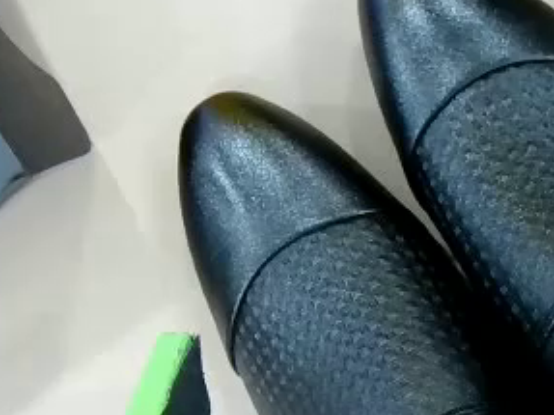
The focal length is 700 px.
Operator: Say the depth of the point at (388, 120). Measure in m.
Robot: Somewhere near 0.225 metres.
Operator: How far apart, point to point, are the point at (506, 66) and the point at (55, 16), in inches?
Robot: Looks like 7.9 inches.
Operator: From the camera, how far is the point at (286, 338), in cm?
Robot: 20.5 centimetres, roughly.
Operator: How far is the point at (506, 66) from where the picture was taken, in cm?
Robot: The point at (506, 66) sits about 19.9 centimetres away.
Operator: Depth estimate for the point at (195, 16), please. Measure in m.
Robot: It's 0.278 metres away.
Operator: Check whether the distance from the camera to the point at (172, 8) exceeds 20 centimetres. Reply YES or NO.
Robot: YES
